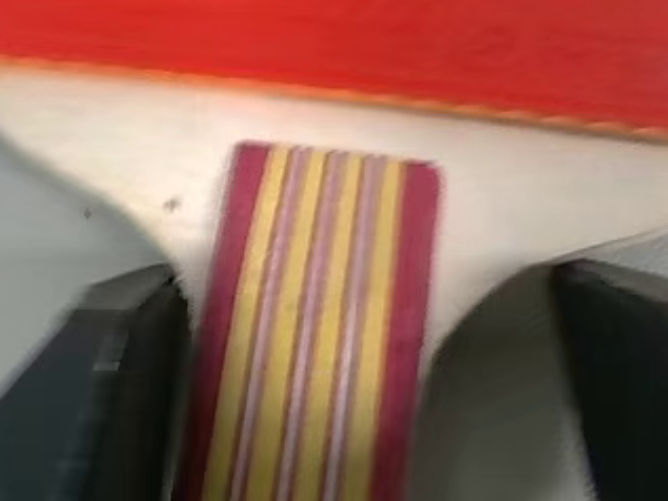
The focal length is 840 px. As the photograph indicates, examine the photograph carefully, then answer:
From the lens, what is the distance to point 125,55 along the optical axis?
10.4 cm

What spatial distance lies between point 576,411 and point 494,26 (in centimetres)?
4.7

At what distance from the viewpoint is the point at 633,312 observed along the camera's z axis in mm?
85

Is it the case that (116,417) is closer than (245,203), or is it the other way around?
(116,417)

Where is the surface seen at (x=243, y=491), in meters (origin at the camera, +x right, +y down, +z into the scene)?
(-0.009, 0.023, 0.082)

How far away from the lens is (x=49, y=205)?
111 mm

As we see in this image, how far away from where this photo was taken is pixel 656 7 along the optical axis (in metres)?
0.105

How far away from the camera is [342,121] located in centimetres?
10.1

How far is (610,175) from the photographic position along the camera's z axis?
3.92 inches

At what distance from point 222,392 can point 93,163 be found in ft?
0.113

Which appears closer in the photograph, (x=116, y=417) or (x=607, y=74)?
(x=116, y=417)

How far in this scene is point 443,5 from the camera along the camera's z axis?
0.106m

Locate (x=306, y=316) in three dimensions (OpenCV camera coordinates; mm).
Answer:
(-3, 7, 88)

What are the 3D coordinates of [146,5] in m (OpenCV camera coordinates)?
(-0.024, -0.032, 0.106)

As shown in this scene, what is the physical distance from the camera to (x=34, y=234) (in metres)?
0.109

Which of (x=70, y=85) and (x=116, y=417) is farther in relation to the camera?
(x=70, y=85)

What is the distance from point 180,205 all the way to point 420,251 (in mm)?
29

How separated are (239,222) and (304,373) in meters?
0.019

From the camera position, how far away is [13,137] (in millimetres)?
101

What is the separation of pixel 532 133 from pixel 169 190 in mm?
44
